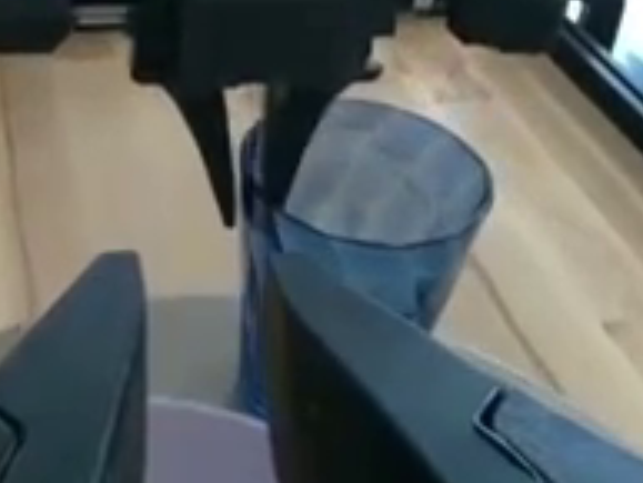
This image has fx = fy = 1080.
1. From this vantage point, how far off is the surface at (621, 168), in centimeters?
About 63.2 centimeters from the camera.
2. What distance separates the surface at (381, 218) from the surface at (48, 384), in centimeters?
36.1 centimeters
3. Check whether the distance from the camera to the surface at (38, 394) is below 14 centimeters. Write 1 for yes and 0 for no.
1
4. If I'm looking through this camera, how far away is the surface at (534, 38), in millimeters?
The camera is 343 millimeters from the surface at (534, 38).
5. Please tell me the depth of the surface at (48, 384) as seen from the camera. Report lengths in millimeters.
The surface at (48, 384) sits about 75 millimeters away.
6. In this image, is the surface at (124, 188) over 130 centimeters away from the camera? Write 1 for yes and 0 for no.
0
